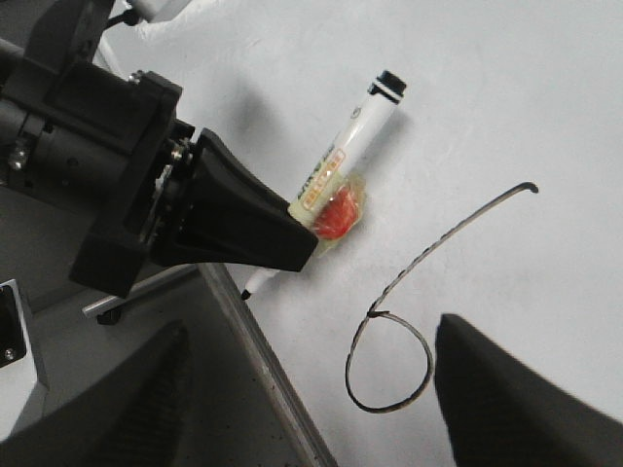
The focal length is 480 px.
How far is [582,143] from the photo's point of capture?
188 millimetres

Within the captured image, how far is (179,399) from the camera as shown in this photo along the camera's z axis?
0.328 feet

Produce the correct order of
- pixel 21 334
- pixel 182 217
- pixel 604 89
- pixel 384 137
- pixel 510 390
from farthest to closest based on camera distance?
pixel 21 334 → pixel 384 137 → pixel 182 217 → pixel 604 89 → pixel 510 390

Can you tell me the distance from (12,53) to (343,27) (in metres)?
0.170

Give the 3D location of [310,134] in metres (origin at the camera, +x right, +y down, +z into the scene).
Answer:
(-0.003, -0.054, 0.290)

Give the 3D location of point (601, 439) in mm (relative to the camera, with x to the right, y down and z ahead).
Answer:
(39, 29, 65)

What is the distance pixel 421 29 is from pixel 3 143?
196 millimetres

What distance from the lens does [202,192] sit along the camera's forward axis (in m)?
0.209

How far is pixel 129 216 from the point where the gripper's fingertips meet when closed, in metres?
0.108

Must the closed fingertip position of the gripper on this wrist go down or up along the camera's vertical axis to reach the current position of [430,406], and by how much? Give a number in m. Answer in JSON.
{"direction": "down", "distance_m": 0.053}

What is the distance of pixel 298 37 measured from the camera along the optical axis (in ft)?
1.006

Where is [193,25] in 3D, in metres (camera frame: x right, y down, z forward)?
(-0.100, -0.162, 0.393)

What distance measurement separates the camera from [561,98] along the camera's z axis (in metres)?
0.195

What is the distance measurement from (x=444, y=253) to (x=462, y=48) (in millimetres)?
97

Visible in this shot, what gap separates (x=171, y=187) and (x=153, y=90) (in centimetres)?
4.2

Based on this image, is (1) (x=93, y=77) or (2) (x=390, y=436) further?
(2) (x=390, y=436)

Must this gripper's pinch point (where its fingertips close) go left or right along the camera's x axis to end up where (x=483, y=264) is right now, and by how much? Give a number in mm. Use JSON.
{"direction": "right", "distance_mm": 73}

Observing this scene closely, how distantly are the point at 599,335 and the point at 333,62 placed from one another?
0.196 m

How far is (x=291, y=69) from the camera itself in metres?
0.308

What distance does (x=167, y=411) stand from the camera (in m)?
0.093

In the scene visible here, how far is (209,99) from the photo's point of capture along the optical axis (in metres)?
0.368

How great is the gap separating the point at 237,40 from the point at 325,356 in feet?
0.766

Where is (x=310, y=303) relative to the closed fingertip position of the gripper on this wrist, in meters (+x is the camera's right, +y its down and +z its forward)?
(-0.004, 0.015, 0.162)

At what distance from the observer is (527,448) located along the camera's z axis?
69mm

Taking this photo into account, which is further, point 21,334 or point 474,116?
point 21,334

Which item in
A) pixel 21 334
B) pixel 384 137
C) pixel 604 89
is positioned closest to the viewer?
pixel 604 89

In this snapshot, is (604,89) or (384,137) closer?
(604,89)
